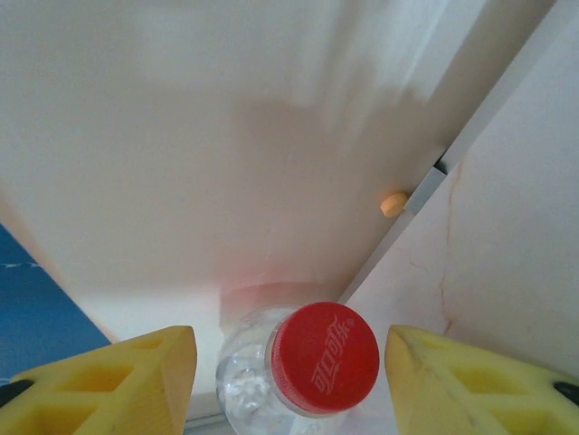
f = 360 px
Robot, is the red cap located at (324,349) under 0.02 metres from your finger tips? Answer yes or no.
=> Yes.
